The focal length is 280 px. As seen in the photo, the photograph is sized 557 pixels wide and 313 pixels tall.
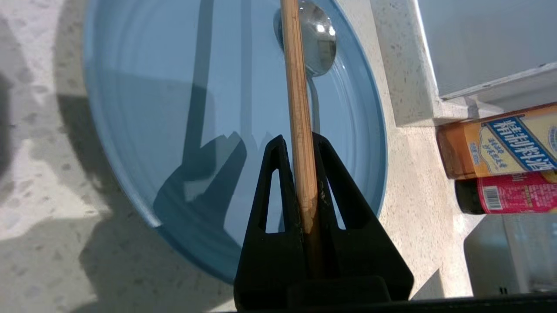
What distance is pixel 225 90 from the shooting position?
0.513ft

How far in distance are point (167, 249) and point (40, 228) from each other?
4.7 centimetres

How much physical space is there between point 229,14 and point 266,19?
0.099 ft

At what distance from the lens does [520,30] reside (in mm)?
237

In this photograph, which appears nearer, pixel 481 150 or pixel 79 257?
pixel 79 257

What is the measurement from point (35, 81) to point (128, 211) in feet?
0.200

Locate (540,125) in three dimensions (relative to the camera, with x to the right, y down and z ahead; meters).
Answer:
(0.286, -0.038, 0.303)

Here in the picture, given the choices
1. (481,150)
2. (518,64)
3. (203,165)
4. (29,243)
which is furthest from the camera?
(481,150)

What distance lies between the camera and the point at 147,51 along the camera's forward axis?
5.05 inches

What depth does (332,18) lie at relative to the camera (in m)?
0.213

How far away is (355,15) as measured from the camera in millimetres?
284

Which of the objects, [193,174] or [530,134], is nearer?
[193,174]

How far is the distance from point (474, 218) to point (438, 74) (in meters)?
0.277

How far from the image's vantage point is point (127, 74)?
0.391ft

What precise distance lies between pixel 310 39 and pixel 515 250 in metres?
0.742

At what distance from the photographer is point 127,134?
0.375 ft

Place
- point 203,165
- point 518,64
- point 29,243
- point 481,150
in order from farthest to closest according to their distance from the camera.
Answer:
point 481,150
point 518,64
point 203,165
point 29,243

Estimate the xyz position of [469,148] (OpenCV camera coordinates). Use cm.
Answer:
(24.5, -1.5, 35.6)

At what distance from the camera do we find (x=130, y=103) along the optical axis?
0.389ft

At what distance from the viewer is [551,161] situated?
30.3 cm

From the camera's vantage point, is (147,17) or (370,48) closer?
(147,17)

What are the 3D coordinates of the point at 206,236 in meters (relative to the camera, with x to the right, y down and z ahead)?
(-0.032, 0.034, 0.126)

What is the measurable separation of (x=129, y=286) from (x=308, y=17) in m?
0.187
